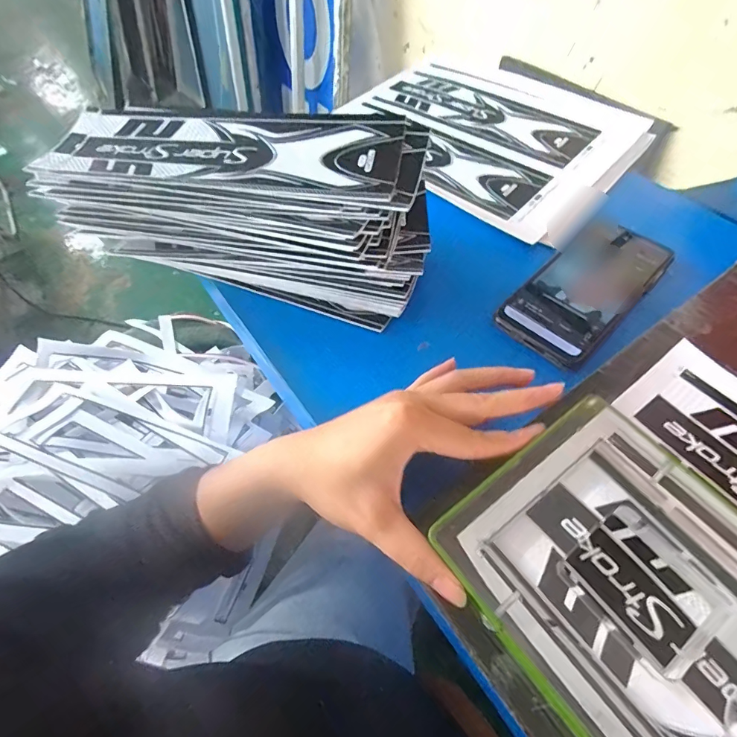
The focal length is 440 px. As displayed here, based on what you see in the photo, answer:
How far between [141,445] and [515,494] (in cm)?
53.4

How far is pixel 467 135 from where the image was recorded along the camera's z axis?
520mm

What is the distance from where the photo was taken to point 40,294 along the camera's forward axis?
2.077 m

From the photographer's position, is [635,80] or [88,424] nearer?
[88,424]

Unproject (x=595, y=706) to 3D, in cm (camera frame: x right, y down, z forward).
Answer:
(10.2, 15.2, 19.8)

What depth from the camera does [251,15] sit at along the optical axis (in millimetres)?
1677

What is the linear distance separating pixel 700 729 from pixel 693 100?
3.487 ft

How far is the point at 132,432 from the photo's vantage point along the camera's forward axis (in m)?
0.618

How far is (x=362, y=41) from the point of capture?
141.4cm

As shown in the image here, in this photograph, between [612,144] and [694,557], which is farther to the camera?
[612,144]

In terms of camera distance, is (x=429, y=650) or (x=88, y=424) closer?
(x=429, y=650)

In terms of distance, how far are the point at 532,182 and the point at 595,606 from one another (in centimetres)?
39.8

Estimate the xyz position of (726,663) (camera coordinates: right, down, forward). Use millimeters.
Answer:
(166, 137, 205)

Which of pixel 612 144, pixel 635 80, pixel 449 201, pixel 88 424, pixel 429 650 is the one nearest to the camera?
pixel 449 201

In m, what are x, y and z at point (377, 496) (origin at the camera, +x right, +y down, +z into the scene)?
(0.005, 0.070, 0.241)

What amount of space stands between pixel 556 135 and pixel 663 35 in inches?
25.41

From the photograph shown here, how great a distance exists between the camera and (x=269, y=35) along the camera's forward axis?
1790 millimetres

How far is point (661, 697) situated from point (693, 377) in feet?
0.655

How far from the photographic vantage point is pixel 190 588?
1.869 ft

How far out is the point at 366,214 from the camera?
0.314m

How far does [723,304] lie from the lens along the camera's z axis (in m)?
0.340

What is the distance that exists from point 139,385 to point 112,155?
0.373 m

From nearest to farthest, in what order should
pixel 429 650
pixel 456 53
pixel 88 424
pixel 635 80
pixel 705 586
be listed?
pixel 705 586 < pixel 429 650 < pixel 88 424 < pixel 635 80 < pixel 456 53
